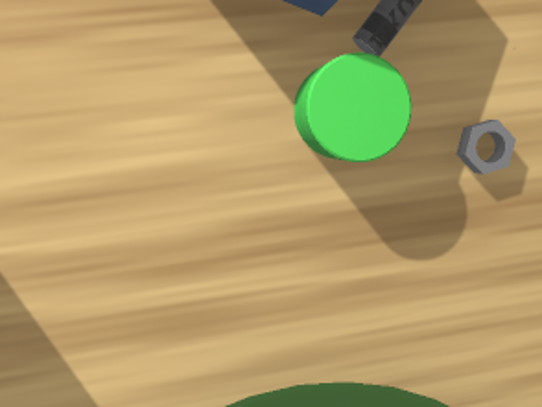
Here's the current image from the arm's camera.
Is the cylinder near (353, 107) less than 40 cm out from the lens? Yes.
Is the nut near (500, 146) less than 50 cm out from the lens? Yes.
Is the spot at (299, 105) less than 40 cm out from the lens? Yes.
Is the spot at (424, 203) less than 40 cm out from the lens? Yes.
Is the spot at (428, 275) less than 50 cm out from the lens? Yes.
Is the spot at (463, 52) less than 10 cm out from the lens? No.
